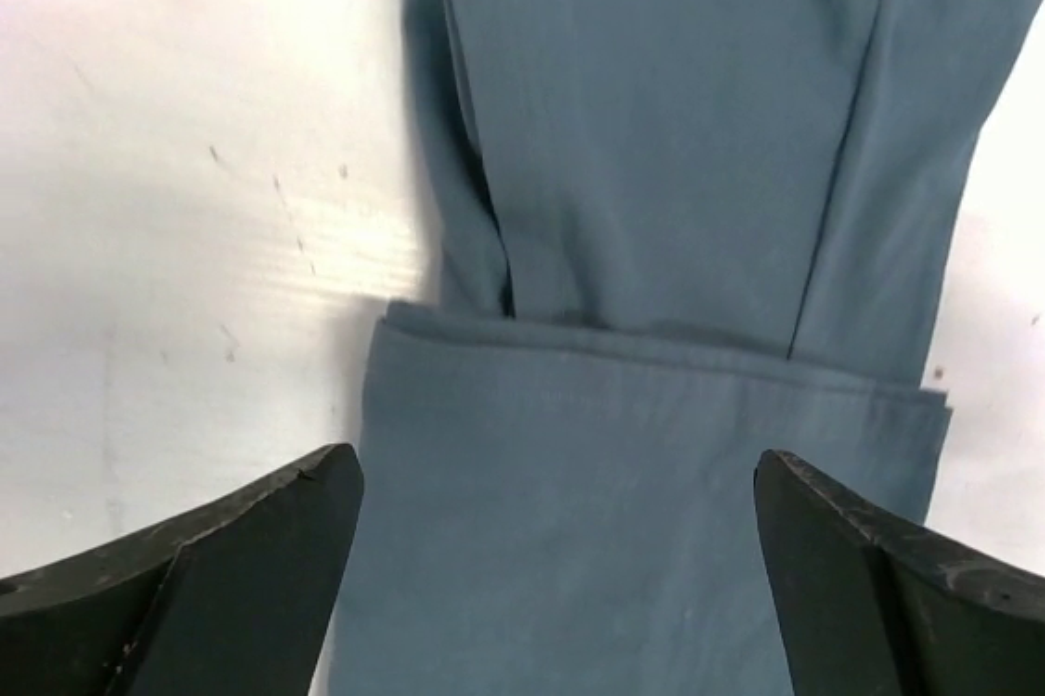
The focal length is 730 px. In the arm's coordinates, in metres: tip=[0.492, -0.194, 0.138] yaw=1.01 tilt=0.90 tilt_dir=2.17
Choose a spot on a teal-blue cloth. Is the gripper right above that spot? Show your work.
Teal-blue cloth: at (698, 140)
Spot straight below the gripper: (422, 409)
Offset right in the image: about 0.105 m
Offset up in the image: about 0.099 m
Image right, in the arm's axes = (cos(yaw), sin(yaw)) = (cos(1.01), sin(1.01)) = (0.532, 0.847)
Image up, in the arm's axes = (-sin(yaw), cos(yaw)) = (-0.847, 0.532)
Move = offset right * image right + offset up * image up = 0.105 * (0.532, 0.847) + 0.099 * (-0.847, 0.532) = (-0.028, 0.142) m
New position = tip + move = (0.492, -0.194) + (-0.028, 0.142) = (0.464, -0.052) m
Length of the move = sqrt((-0.028)^2 + 0.142^2) = 0.145 m
Lined up (within 0.02 m)? 0.145 >= 0.02, so no
